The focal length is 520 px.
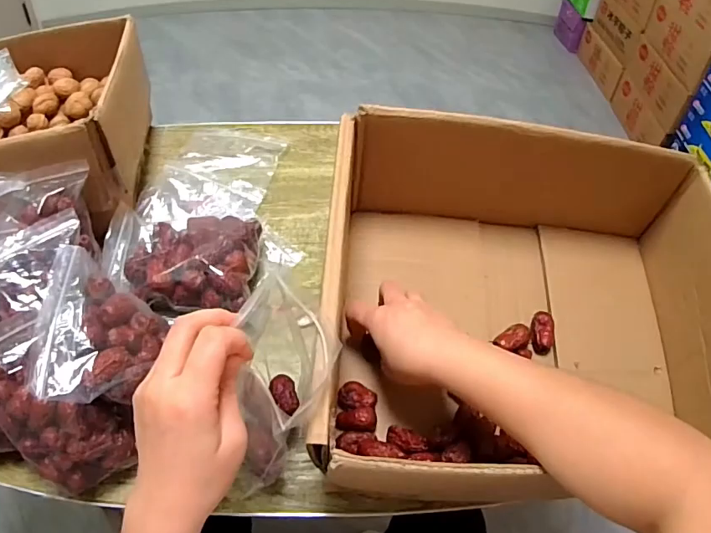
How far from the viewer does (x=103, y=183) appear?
0.511m

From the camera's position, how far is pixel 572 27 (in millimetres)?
2273

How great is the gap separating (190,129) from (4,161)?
1.084ft

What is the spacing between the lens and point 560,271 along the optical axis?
59.1 centimetres

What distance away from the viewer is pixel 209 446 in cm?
27.0

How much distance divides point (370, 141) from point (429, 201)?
107 mm

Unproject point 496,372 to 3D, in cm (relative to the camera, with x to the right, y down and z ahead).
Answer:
(10.3, 7.7, 35.8)

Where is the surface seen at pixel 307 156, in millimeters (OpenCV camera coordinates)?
(-66, -153, 703)

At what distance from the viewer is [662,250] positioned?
0.572m

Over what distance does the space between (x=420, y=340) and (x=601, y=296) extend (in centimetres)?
29.9

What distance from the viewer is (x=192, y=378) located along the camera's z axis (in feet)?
0.884

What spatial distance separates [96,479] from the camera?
0.404 m

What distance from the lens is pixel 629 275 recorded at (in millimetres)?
592

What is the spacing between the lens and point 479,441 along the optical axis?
447 mm

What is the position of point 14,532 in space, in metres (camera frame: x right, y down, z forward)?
(-0.880, 0.710, 0.995)
